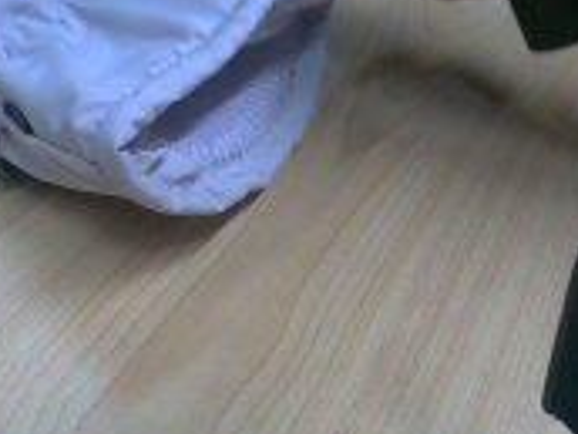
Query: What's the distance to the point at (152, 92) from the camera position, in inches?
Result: It's 5.9in away.
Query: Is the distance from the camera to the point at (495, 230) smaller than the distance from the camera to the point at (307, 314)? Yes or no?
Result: No
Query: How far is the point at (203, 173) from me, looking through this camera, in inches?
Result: The camera is 6.7in from the point at (203, 173).
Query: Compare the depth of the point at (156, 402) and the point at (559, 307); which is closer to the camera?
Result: The point at (156, 402) sits closer.
